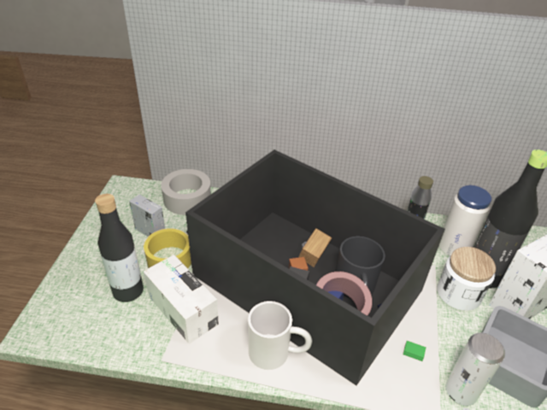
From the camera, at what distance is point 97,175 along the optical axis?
2.579m

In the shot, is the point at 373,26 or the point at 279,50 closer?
the point at 373,26

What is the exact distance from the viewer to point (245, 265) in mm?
818

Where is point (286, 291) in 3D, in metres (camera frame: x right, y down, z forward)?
(0.022, 0.141, 0.781)

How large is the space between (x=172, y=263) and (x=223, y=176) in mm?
624

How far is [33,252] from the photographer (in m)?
2.144

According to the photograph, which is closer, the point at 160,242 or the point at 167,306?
the point at 167,306

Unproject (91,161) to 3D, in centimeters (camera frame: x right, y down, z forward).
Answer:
(-101.2, -24.5, 267.6)

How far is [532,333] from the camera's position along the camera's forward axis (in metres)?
0.848

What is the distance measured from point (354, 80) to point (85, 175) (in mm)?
1830

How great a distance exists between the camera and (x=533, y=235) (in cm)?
109.1

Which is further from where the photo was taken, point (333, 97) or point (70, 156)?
point (70, 156)

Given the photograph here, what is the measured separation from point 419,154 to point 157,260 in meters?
0.781

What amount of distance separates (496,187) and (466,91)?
0.324 m

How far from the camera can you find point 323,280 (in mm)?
834

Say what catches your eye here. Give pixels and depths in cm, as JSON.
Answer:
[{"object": "mug", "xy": [361, 256], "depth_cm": 96.3}]

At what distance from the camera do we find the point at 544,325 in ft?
2.970

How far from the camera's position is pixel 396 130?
1.289m
